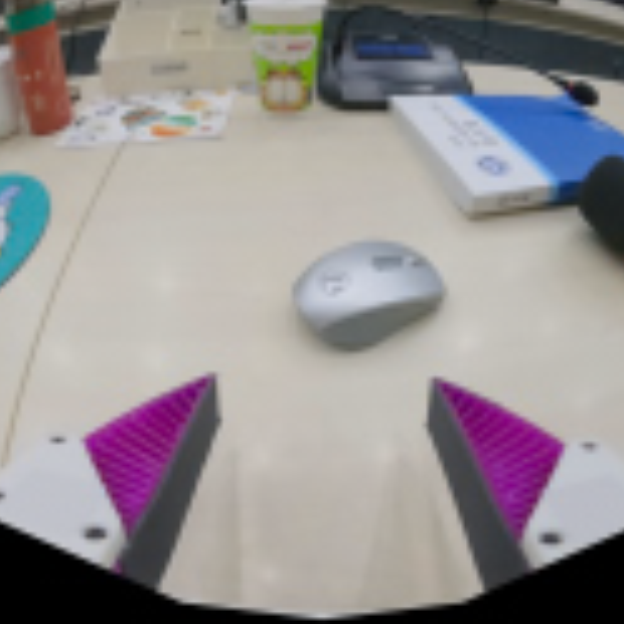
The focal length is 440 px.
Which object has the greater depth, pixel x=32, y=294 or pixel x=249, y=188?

Pixel x=249, y=188.

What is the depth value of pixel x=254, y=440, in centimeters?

Approximately 23.0 centimetres.

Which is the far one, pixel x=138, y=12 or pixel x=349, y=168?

Pixel x=138, y=12.

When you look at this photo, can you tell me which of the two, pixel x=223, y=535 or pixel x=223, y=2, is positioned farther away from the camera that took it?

Pixel x=223, y=2.

